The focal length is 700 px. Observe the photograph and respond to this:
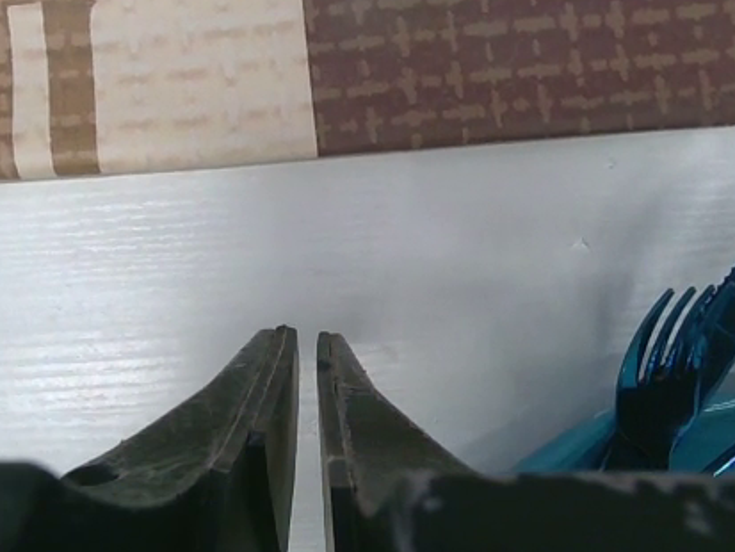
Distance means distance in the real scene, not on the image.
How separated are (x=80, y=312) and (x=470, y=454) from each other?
0.132m

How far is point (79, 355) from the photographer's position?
20.5 cm

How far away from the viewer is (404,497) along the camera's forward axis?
1.33 inches

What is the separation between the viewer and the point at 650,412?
22.1cm

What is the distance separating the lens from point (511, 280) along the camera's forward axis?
8.69 inches

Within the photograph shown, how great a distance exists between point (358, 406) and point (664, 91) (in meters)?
0.161

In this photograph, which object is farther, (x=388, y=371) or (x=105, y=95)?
(x=388, y=371)

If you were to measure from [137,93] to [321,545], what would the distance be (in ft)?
0.516

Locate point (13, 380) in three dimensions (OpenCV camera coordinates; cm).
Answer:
(-10.8, 3.2, 20.3)

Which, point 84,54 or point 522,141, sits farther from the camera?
point 522,141

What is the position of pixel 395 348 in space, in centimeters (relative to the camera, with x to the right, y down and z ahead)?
(0.8, 2.3, 21.9)

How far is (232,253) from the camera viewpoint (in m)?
0.206

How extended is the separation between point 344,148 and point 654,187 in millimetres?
99

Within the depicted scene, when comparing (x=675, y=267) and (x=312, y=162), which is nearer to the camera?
(x=312, y=162)

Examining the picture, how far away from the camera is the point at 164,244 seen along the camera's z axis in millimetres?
203

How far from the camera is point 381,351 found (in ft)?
0.715

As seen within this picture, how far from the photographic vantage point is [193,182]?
202mm

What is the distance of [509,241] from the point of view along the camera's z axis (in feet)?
0.717

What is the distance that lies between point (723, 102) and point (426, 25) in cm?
9.4

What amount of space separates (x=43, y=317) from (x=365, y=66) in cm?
12.1

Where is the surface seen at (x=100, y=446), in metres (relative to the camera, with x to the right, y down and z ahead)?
(-0.083, 0.053, 0.210)
